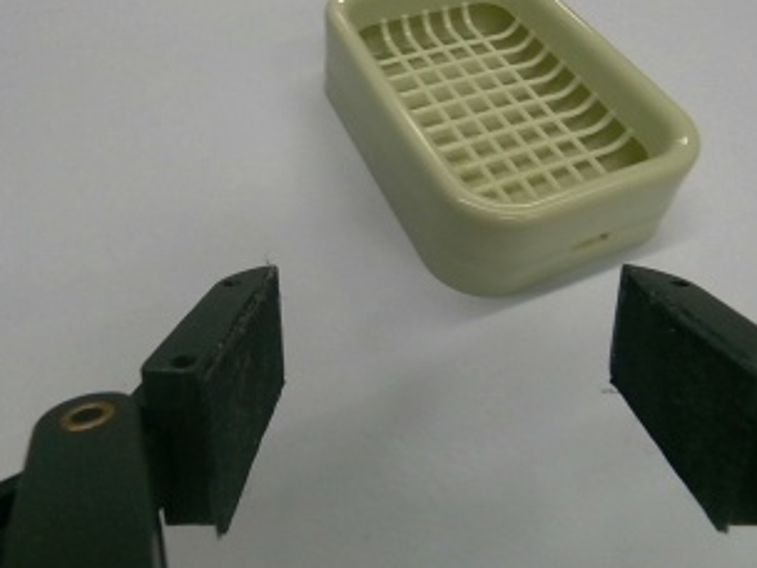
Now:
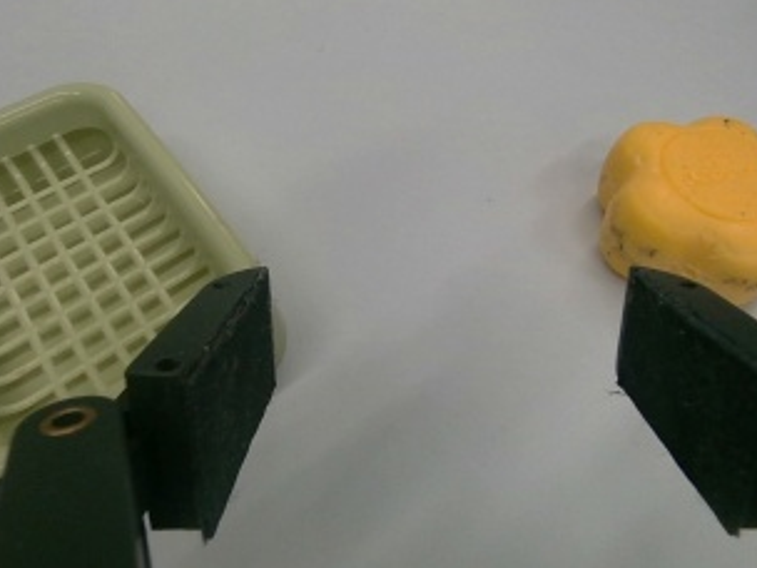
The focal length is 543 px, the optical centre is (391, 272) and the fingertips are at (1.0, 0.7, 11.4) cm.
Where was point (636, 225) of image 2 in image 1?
out of view
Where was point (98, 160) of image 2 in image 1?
[494, 32]
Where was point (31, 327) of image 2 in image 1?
[463, 139]
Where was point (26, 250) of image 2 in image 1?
[447, 83]
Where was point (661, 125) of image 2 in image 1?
out of view
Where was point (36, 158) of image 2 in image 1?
[444, 18]
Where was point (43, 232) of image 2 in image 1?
[459, 74]
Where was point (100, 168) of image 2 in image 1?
[497, 38]
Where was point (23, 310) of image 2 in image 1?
[454, 126]
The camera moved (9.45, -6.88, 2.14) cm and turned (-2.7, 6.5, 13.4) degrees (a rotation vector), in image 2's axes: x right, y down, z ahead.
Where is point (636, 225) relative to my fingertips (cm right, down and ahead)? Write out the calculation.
In image 1: out of view, so can't triangulate
Estimated depth ≈ 16.1 cm
Right of the camera = (x - centre x) × depth / focal length = (636 - 391) × 16.1 / 543 = 7.3 cm
Down from the camera = (y - centre y) × depth / focal length = (225 - 272) × 16.1 / 543 = -1.4 cm
From the fingertips = (right, down, depth) - fingertips = (7.3, -1.4, 16.1) - (1.0, 0.7, 11.4) = (6.3, -2.1, 4.7) cm
Between the fingers? no
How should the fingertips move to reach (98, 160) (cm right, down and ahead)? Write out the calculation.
In image 1: (494, 32)
Lens distortion: small
With the camera's turn undone = (494, 32) rotated by (2.7, -6.5, -13.4) degrees = (372, -7)
Disparity in x = 372 - 98 = 274 px
Pixels from centre = 372 - 391 = -19 px
Depth = (focal length × move right - pixels from centre × move ahead) / disparity = (543 × 9.45 - (-19) × 2.14) / 274 = (5131.35 - (-40.66)) / 274 = 5172.01 / 274 = 18.9 cm
Right of the camera = (x - centre x) × depth / focal length = (98 - 391) × 18.9 / 543 = -10.2 cm
Down from the camera = (y - centre y) × depth / focal length = (160 - 272) × 18.9 / 543 = -3.9 cm
From the fingertips = (right, down, depth) - fingertips = (-10.2, -3.9, 18.9) - (1.0, 0.7, 11.4) = (-11.2, -4.6, 7.5) cm
Between the fingers? no
